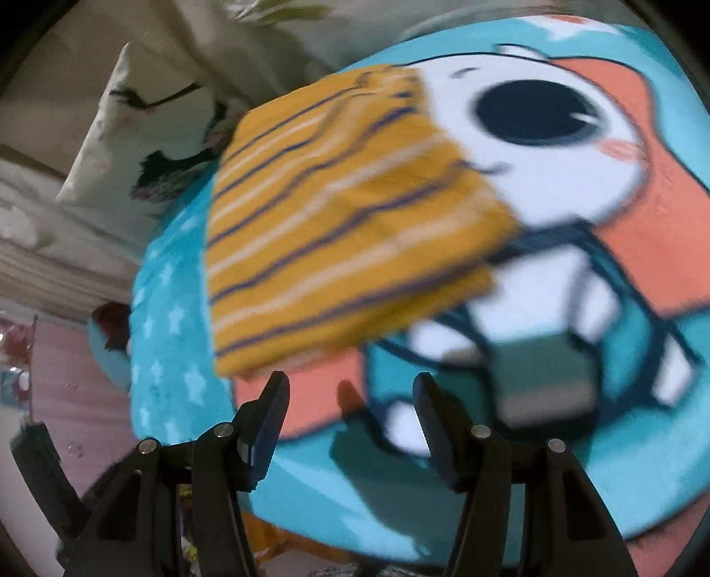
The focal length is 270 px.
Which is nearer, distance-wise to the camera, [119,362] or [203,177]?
[203,177]

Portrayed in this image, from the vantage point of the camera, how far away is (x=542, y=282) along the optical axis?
106 millimetres

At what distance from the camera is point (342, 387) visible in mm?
149

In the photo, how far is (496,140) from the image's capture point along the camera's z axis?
0.435 feet

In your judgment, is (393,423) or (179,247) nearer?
(393,423)

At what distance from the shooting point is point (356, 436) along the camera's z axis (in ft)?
0.446

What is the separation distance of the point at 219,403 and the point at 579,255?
10.89 inches

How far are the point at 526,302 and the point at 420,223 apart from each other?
6.2 centimetres

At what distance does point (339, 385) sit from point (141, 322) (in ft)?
1.506

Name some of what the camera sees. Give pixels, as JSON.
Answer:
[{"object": "pink cabinet", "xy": [62, 382]}, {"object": "bird-print pillow", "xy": [133, 116]}]

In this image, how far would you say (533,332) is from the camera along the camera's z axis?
0.338 feet

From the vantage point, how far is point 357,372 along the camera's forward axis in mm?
146

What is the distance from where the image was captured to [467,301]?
0.124 metres

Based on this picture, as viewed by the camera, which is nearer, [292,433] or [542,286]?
[542,286]

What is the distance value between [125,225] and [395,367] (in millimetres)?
663

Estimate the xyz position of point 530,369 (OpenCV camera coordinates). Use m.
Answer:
(0.080, 0.029, 0.100)

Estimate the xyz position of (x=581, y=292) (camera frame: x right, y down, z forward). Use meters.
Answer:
(0.107, -0.006, 0.093)

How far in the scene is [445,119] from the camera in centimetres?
15.7
